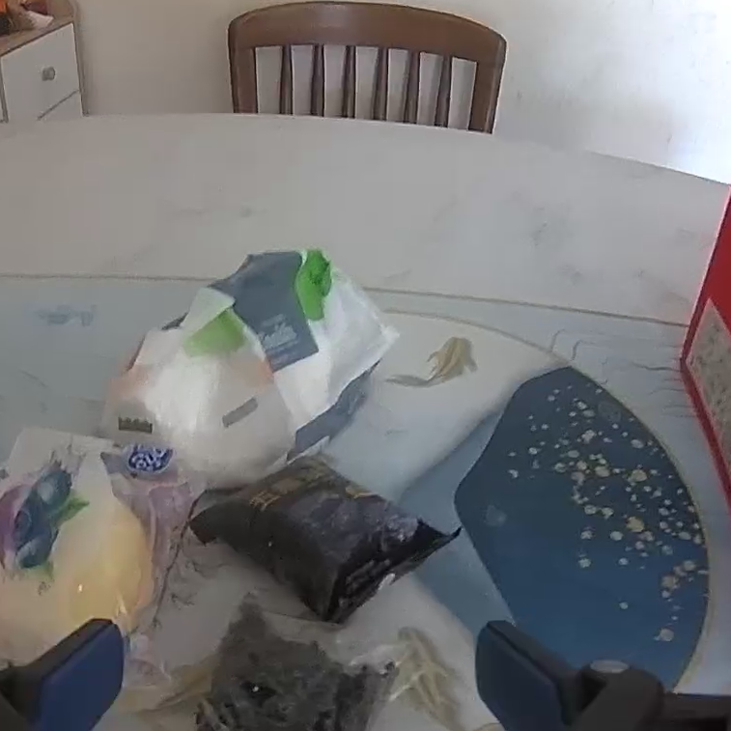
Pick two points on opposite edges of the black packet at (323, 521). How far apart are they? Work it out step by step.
Real span ≈ 3.9 cm
Edge pixels: (287, 589), (347, 479)
Span in the image = sqrt((347 - 287)^2 + (589 - 479)^2) = 125 px
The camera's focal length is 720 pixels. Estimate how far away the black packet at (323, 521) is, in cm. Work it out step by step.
Distance from the camera = focal length * real span / span in the image = 720 * 3.9 / 125 = 22.5 cm
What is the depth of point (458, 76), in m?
1.054
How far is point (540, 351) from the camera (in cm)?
33.6
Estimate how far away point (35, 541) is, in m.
0.196
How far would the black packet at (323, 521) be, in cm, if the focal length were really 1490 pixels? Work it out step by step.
Distance from the camera = focal length * real span / span in the image = 1490 * 3.9 / 125 = 46.5 cm
